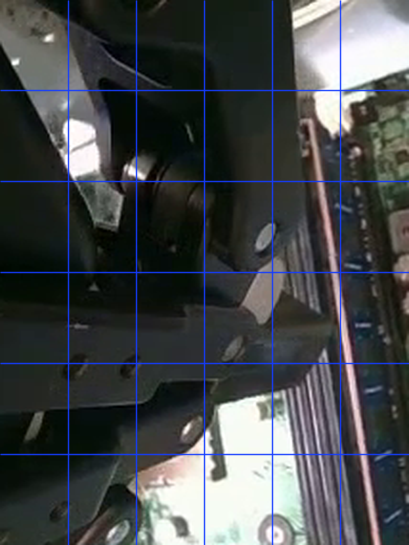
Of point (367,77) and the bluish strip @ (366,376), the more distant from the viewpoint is point (367,77).
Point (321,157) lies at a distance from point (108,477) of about 4.3 inches.
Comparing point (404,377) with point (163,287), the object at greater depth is point (404,377).
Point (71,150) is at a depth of 9.3 inches.
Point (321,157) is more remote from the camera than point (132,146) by 3.0 inches.
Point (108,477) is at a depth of 3.9 inches.
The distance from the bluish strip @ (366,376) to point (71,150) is 4.5 inches.
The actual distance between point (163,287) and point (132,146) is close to 0.8 inches.
